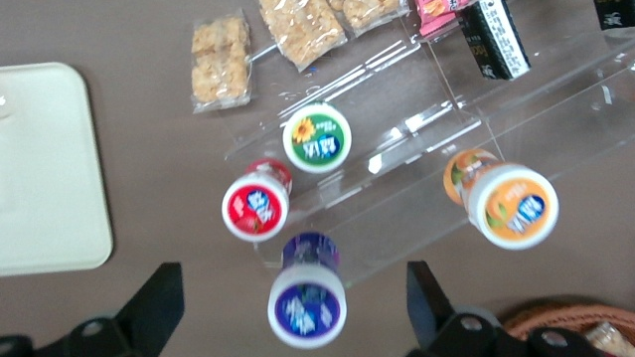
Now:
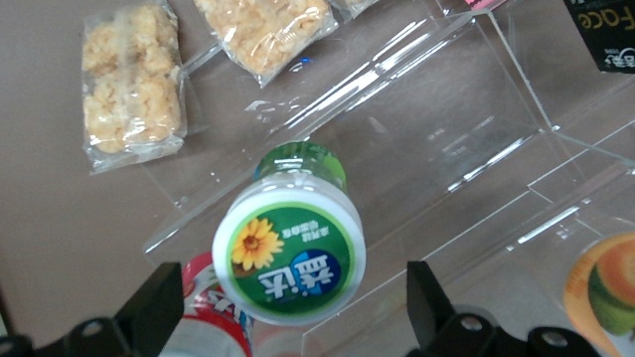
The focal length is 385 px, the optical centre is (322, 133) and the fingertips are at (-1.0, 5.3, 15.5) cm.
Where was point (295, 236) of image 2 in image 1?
[321, 128]
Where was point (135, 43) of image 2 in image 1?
[226, 39]
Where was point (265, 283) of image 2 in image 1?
[305, 149]
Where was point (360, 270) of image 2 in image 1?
[347, 149]
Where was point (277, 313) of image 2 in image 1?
[309, 164]
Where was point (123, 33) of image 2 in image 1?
[219, 32]
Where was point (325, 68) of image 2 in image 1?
[336, 65]
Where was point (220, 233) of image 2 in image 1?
[288, 124]
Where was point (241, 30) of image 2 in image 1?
[290, 37]
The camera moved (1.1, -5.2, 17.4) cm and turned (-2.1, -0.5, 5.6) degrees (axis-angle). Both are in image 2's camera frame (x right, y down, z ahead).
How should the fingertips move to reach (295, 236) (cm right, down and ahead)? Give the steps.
In image 1: (321, 128)
Lens distortion: small
With the camera's turn undone = (321, 128) rotated by (2.1, 0.5, -5.6) degrees = (323, 114)
Disparity in y = 114 − 236 = -122 px
Pixels from centre = 114 − 133 = -19 px
Depth = (focal length × move down − pixels from centre × move ahead) ÷ disparity = (385 × (-5.2) − (-19) × 17.4) ÷ (-122) = (-2002 − (-330.6)) ÷ (-122) = -1671.4 ÷ (-122) = 13.7 cm
Right of the camera = (x − centre x) × depth ÷ focal length = (295 − 322) × 13.7 ÷ 385 = -1.0 cm
Down from the camera = (y − centre y) × depth ÷ focal length = (236 − 133) × 13.7 ÷ 385 = 3.7 cm
From the fingertips = (right, down, depth) − fingertips = (-1.0, 3.7, 13.7) − (-1.0, 5.3, 15.5) = (0.0, -1.6, -1.8) cm
Is that point where the fingertips would close? no
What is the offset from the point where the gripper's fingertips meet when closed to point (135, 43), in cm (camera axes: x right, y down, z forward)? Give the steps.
In image 1: (226, 39)
Lens distortion: small
With the camera's turn undone = (226, 39) rotated by (2.1, 0.5, -5.6) degrees = (219, 34)
Disparity in x = 219 − 135 = 84 px
Pixels from centre = 219 − 322 = -103 px
Depth = (focal length × move right − pixels from centre × move ahead) ÷ disparity = (385 × 1.1 − (-103) × 17.4) ÷ 84 = (423.5 − (-1792.2)) ÷ 84 = 2215.7 ÷ 84 = 26.4 cm
Right of the camera ≈ -12.9 cm
Down from the camera ≈ -6.3 cm
From the fingertips = (right, down, depth) − fingertips = (-12.9, -6.3, 26.4) − (-1.0, 5.3, 15.5) = (-11.9, -11.6, 10.9) cm
Is that point where the fingertips would close? no
